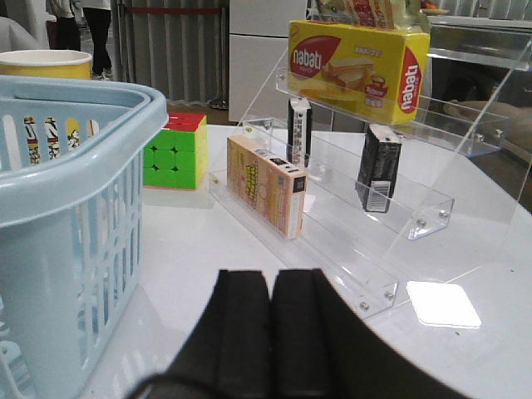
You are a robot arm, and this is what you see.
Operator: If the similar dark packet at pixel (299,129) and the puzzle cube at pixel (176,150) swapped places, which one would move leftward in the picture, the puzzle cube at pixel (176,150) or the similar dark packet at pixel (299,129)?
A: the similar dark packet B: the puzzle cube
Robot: A: the similar dark packet
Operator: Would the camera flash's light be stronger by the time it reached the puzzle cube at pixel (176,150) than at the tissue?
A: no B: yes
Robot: A: no
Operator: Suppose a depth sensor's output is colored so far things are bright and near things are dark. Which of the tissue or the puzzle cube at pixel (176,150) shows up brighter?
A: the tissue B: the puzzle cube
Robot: B: the puzzle cube
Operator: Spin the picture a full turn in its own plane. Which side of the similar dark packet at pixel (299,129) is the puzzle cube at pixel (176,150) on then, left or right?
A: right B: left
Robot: B: left
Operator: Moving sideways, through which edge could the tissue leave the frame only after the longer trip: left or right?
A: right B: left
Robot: B: left
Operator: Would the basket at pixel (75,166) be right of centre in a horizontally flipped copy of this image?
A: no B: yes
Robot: B: yes
